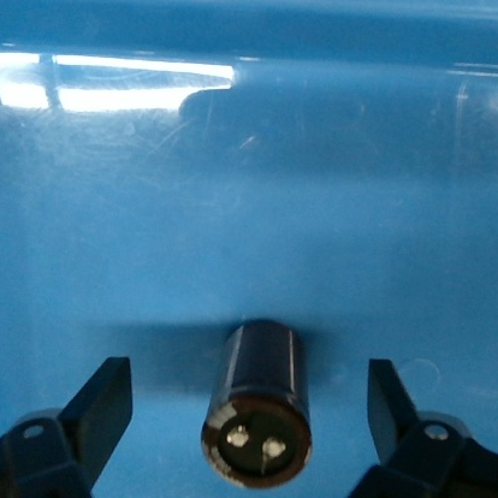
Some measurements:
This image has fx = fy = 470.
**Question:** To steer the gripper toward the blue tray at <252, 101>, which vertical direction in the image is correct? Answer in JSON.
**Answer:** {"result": "up"}

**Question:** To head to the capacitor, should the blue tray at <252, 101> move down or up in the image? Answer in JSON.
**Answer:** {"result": "down"}

